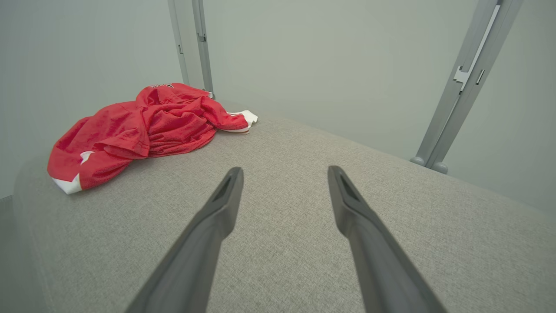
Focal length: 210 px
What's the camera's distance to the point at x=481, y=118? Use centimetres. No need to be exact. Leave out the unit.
47
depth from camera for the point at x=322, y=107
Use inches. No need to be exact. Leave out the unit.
27
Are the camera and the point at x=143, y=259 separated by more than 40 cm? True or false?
false
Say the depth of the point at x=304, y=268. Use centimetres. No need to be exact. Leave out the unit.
19
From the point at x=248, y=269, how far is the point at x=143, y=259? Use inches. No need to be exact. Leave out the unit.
4
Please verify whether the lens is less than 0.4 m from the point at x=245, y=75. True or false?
false
